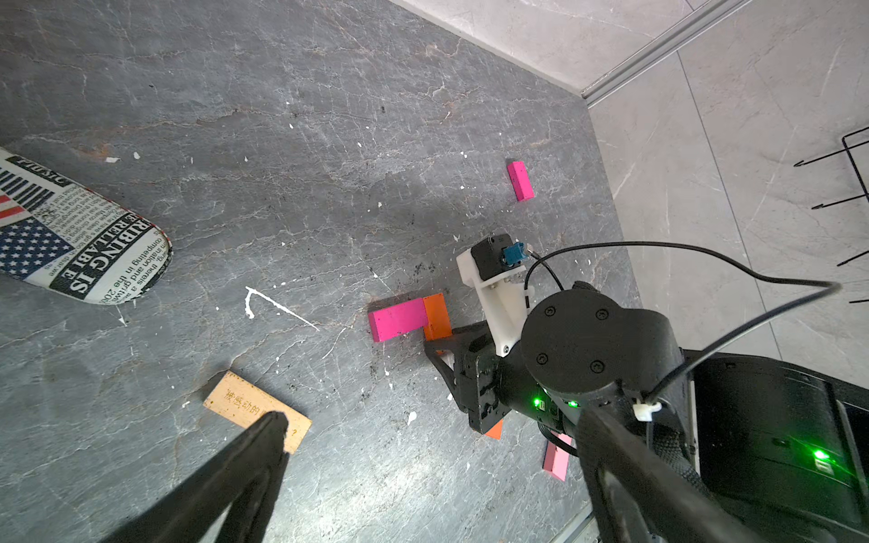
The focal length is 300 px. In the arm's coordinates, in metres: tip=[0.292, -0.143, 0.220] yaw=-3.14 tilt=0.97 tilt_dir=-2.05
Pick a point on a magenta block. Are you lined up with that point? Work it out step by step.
Magenta block: pixel (399, 319)
Spot straight below the gripper: (296, 398)
Offset right in the image ~ 0.086 m
Offset up in the image ~ 0.068 m
Image right, in the arm's axes = (cos(yaw), sin(yaw)) = (cos(-3.14), sin(-3.14)) = (-1.000, -0.002)
Image up, in the arm's axes = (-sin(yaw), cos(yaw)) = (0.002, -1.000)
Move = offset right * image right + offset up * image up = 0.086 * (-1.000, -0.002) + 0.068 * (0.002, -1.000) = (-0.086, -0.068) m
Target = tip + move = (0.292, -0.143) + (-0.086, -0.068) = (0.206, -0.211) m
Length of the move = sqrt((-0.086)**2 + (-0.068)**2) = 0.110 m
Lined up (within 0.02 m)? 0.110 >= 0.02, so no
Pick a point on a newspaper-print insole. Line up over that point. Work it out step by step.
Newspaper-print insole: pixel (79, 247)
Spot straight below the gripper: (296, 398)
Offset right in the image ~ -0.142 m
Offset up in the image ~ 0.083 m
Image right, in the arm's axes = (cos(yaw), sin(yaw)) = (cos(-3.14), sin(-3.14)) = (-1.000, -0.002)
Image up, in the arm's axes = (-sin(yaw), cos(yaw)) = (0.002, -1.000)
Move = offset right * image right + offset up * image up = -0.142 * (-1.000, -0.002) + 0.083 * (0.002, -1.000) = (0.142, -0.083) m
Target = tip + move = (0.292, -0.143) + (0.142, -0.083) = (0.434, -0.226) m
Length of the move = sqrt(0.142**2 + (-0.083)**2) = 0.164 m
Already lined up (within 0.02 m)? 0.164 >= 0.02, so no
